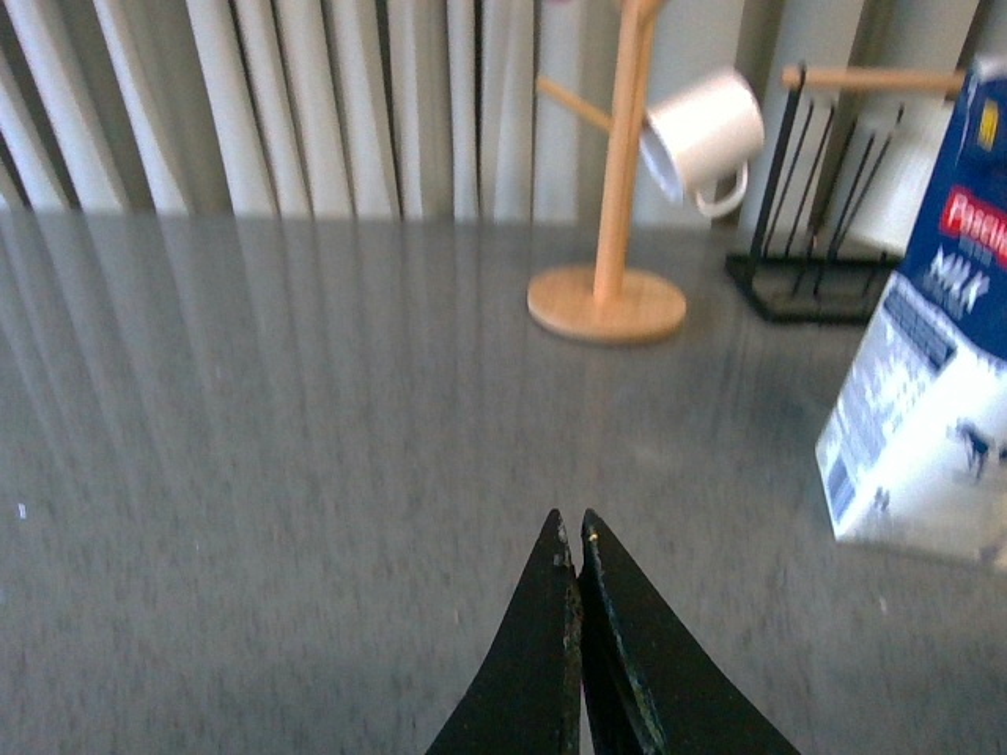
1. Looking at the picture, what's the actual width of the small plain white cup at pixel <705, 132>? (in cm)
That'd be about 8.7 centimeters.
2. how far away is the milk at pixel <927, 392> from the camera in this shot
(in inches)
The camera is 9.9 inches from the milk at pixel <927, 392>.
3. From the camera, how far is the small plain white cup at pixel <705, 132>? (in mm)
Around 422 millimeters.
